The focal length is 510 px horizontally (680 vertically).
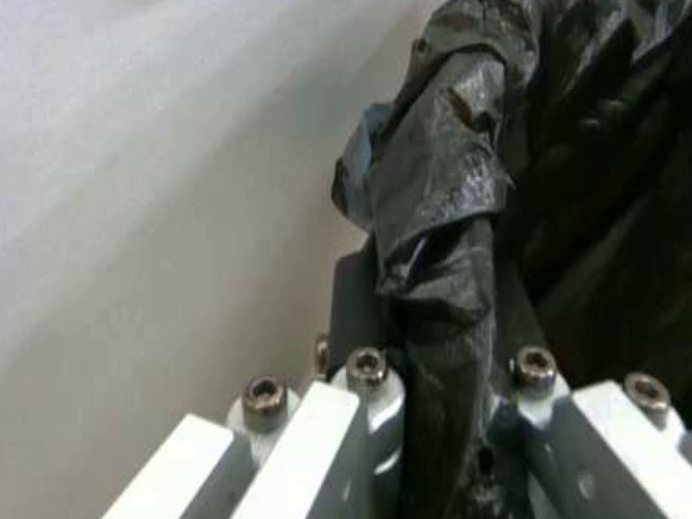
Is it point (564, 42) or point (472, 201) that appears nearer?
point (472, 201)

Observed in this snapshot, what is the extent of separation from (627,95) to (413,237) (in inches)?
3.93

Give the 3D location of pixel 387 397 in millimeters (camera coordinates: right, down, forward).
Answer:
(8, 19, 95)

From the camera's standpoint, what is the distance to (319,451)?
0.078m

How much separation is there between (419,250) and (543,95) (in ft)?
0.223

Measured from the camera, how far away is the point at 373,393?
0.316ft

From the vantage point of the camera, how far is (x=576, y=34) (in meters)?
0.139

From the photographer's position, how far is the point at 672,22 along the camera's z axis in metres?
0.149

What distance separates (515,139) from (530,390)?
0.204ft

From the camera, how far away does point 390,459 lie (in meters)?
0.095

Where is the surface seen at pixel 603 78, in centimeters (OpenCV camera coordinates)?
(7.7, -4.1, 14.9)

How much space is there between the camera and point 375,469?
94 mm

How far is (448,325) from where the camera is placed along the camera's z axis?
0.098m

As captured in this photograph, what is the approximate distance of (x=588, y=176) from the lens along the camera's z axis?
0.562 feet

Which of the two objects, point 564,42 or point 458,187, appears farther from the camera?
point 564,42

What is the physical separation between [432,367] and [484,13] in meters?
0.070

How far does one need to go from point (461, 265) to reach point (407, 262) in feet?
0.036

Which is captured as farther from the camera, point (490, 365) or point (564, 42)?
point (564, 42)

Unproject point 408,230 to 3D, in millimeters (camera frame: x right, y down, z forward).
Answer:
(13, -4, 102)

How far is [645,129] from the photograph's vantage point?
16.8 centimetres

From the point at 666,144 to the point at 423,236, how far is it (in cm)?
12.4
